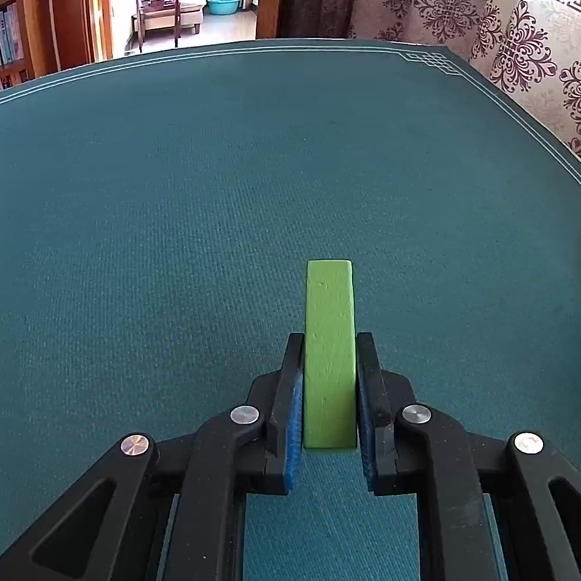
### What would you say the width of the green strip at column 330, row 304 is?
0.014 m

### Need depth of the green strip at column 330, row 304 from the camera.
0.110 m

